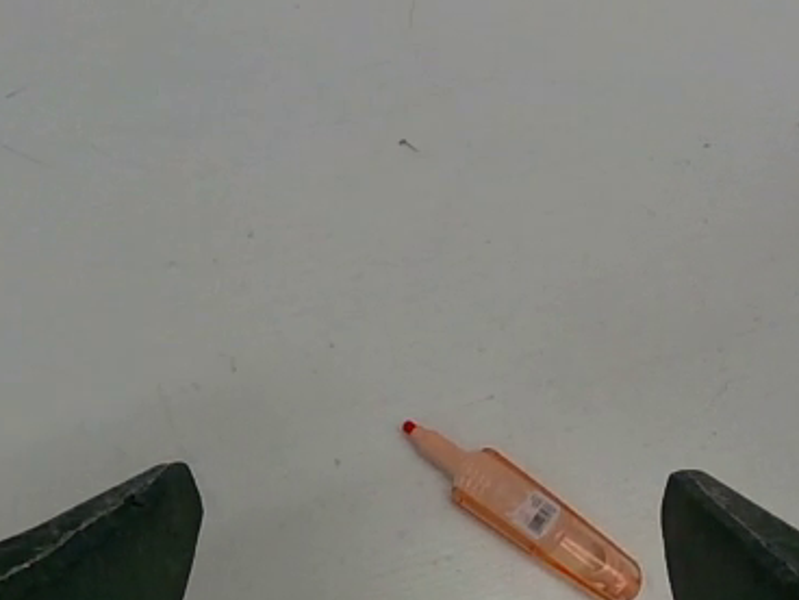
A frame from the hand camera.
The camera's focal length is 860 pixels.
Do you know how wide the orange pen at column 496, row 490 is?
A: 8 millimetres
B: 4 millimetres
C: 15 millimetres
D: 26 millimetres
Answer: D: 26 millimetres
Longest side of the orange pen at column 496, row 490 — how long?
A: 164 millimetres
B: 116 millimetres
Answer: B: 116 millimetres
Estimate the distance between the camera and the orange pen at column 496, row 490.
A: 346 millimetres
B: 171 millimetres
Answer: A: 346 millimetres
